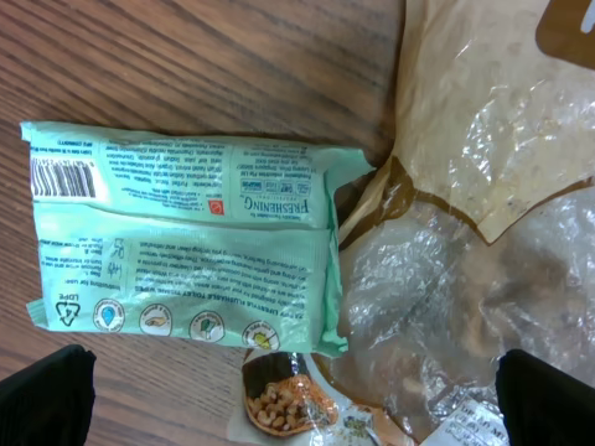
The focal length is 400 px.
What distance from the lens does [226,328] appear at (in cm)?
13.6

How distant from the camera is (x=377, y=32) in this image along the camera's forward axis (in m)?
0.134

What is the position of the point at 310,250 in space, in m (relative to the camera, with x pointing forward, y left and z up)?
(0.125, -0.004, -0.009)

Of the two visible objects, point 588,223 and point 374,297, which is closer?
point 588,223

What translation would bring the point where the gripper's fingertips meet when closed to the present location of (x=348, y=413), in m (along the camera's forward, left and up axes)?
(0.066, -0.019, -0.042)

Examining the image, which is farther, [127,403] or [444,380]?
[127,403]

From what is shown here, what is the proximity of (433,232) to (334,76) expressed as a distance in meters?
0.064

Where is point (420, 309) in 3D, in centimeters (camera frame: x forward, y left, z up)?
(13.3, -4.1, -2.9)

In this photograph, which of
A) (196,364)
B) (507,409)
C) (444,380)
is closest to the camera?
(507,409)

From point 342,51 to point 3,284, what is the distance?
0.574 feet

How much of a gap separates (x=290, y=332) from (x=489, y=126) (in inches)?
3.38

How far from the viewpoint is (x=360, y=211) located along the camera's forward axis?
13.6cm

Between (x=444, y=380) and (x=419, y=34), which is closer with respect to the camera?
(x=419, y=34)

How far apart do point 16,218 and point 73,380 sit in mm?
112

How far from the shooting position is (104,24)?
0.143m

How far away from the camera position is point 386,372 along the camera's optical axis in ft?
0.482

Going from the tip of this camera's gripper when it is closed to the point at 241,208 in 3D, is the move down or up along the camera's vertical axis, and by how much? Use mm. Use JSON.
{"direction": "up", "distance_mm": 39}

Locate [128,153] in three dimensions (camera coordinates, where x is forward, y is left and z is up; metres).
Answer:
(0.132, 0.055, 0.023)

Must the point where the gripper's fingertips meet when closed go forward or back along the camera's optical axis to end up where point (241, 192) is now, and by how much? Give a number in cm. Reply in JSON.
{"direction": "forward", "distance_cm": 3.1}

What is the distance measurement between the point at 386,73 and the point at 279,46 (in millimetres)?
38

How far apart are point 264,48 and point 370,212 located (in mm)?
68

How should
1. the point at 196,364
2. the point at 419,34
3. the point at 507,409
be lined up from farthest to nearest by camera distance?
1. the point at 196,364
2. the point at 419,34
3. the point at 507,409

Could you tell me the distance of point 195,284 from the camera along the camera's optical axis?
13.7 centimetres

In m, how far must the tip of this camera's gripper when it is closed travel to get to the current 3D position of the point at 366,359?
0.059

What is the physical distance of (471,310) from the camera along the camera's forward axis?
0.123m

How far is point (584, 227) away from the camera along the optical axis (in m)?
0.106

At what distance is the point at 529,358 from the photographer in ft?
0.274
